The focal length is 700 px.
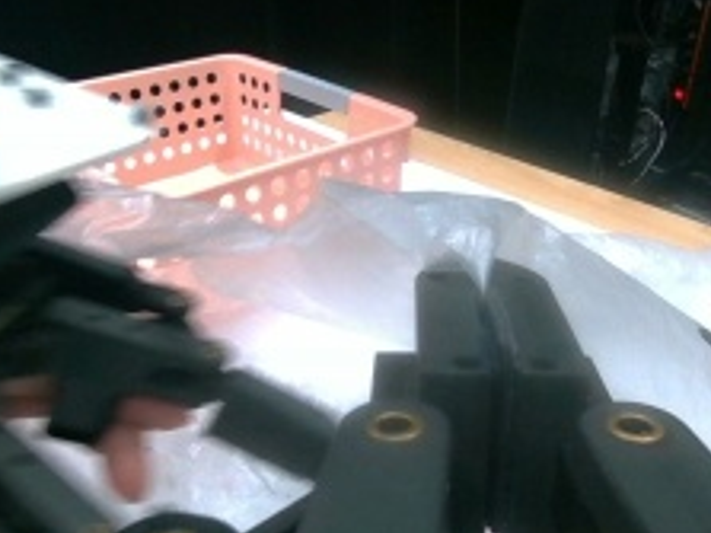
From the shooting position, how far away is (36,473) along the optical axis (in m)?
0.146

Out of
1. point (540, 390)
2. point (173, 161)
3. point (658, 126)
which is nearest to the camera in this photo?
point (540, 390)

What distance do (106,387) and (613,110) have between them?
1937mm

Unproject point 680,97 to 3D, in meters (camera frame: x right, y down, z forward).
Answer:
(0.926, -0.482, 1.914)

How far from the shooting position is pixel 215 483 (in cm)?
28.1

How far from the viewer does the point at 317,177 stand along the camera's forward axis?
14.96 inches

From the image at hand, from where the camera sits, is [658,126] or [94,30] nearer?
[94,30]

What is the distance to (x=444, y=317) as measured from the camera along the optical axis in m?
0.092

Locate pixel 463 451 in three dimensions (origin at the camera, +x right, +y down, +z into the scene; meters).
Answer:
(0.012, 0.021, 0.078)

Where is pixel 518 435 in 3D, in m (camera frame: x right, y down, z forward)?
(0.018, 0.019, 0.076)

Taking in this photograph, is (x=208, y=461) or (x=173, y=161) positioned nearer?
(x=208, y=461)

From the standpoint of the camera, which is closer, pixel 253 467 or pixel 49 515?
pixel 49 515

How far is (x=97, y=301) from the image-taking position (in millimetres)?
203

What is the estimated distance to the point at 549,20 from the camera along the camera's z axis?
5.491 ft

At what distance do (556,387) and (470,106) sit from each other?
5.498 feet

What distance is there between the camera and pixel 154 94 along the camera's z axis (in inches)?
21.11

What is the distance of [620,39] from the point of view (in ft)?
6.069

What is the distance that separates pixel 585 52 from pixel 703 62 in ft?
1.300

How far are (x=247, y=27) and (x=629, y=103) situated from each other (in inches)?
46.01

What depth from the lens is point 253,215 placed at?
36.3 centimetres

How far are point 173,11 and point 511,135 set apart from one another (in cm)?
97.6

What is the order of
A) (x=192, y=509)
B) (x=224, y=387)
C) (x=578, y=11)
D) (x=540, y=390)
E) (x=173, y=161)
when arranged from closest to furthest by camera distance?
(x=540, y=390), (x=224, y=387), (x=192, y=509), (x=173, y=161), (x=578, y=11)

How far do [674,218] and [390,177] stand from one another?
23.1 cm
